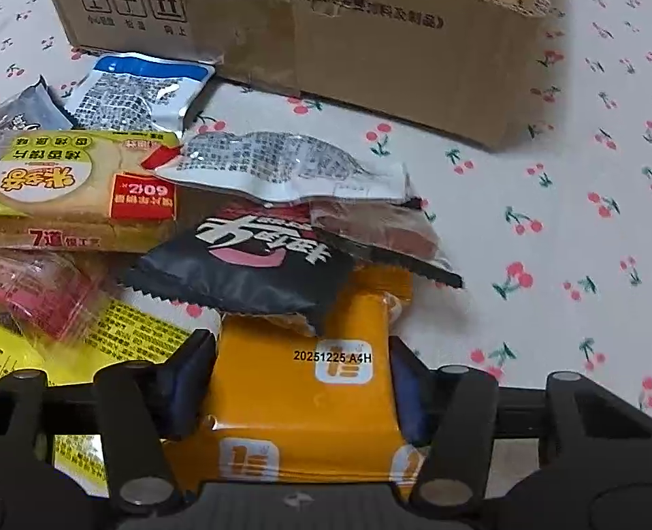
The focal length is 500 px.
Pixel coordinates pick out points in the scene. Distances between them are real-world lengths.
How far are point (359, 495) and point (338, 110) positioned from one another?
0.199m

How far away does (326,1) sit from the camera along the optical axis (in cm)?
17.9

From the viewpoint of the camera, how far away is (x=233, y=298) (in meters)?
0.117

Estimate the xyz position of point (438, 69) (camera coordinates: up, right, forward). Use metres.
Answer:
(0.077, 0.046, 0.190)

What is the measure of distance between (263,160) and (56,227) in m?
0.077

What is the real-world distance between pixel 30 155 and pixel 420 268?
0.149m

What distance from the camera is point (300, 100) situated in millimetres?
234

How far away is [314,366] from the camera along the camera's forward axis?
120mm

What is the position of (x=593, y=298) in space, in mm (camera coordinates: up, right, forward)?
(-15, 108, 185)

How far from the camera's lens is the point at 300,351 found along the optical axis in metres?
0.123

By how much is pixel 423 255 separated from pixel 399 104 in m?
0.092

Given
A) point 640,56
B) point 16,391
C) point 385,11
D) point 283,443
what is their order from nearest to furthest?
1. point 16,391
2. point 283,443
3. point 385,11
4. point 640,56

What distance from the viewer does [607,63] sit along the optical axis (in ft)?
0.838

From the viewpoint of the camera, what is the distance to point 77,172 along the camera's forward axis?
0.169 meters

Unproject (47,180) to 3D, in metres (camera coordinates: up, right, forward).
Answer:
(0.029, -0.100, 0.161)

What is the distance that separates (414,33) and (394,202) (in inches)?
2.80

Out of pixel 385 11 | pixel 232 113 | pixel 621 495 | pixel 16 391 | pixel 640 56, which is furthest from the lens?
pixel 640 56

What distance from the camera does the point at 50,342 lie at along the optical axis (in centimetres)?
15.9

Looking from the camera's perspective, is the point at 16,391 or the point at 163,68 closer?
the point at 16,391

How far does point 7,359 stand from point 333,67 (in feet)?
0.591

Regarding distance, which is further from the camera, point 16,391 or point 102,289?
point 102,289

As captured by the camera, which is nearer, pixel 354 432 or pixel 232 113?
pixel 354 432

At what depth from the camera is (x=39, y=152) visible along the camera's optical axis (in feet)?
0.560
